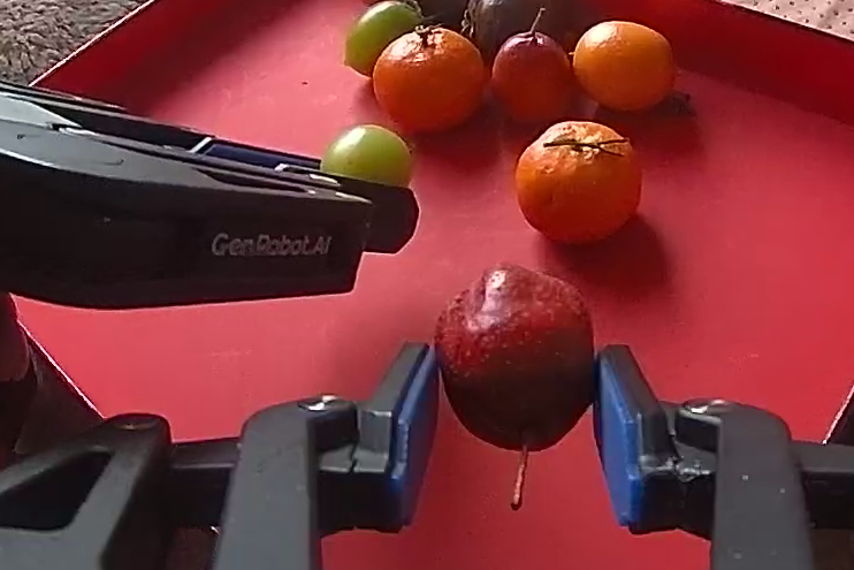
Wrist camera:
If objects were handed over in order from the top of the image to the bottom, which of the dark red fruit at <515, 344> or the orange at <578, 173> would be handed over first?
the orange

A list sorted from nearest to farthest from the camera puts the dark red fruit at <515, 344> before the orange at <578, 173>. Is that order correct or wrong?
correct

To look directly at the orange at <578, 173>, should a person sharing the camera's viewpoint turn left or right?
right

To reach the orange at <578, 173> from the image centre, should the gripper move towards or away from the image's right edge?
towards

